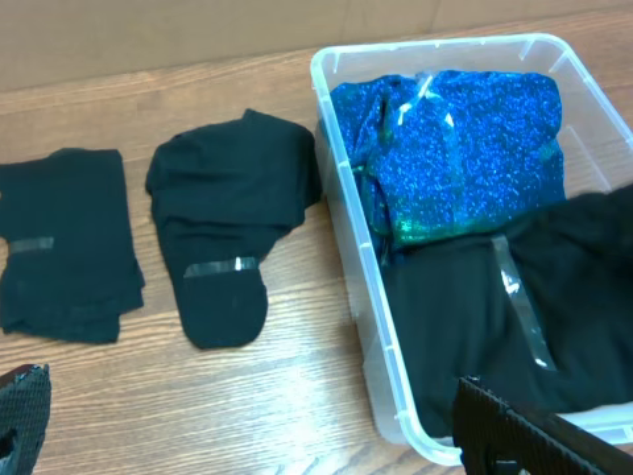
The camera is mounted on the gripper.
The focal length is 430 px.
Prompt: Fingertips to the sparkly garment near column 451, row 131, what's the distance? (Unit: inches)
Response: 14.4 in

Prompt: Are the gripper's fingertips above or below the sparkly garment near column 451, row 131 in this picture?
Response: below

